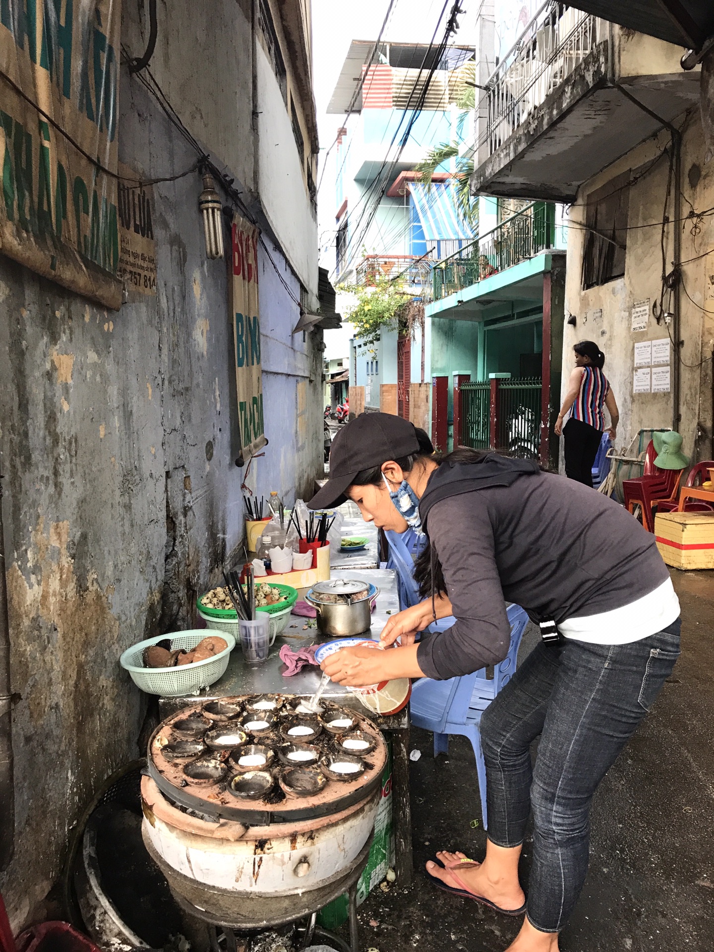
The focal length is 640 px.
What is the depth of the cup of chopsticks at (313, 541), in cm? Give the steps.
Endpoints: (312, 511), (312, 567)
Real span ≈ 33.1 cm
Span in the image = 567 - 511 = 56 px
Distance from the camera = focal length * real span / span in the image = 640 * 33.1 / 56 = 378.3 cm
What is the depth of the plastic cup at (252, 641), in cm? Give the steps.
Endpoints: (255, 610), (255, 665)
Real span ≈ 21.7 cm
Span in the image = 665 - 610 = 55 px
Distance from the camera = focal length * real span / span in the image = 640 * 21.7 / 55 = 252.5 cm
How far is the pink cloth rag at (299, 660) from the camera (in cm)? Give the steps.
Endpoints: (279, 657), (314, 657)
Real span ≈ 13.7 cm
Span in the image = 314 - 279 = 35 px
Distance from the camera = focal length * real span / span in the image = 640 * 13.7 / 35 = 250.5 cm
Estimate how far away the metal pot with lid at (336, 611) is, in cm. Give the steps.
Endpoints: (304, 597), (374, 597)
Real span ≈ 29.8 cm
Span in the image = 374 - 304 = 70 px
Distance from the camera = focal length * real span / span in the image = 640 * 29.8 / 70 = 272.5 cm
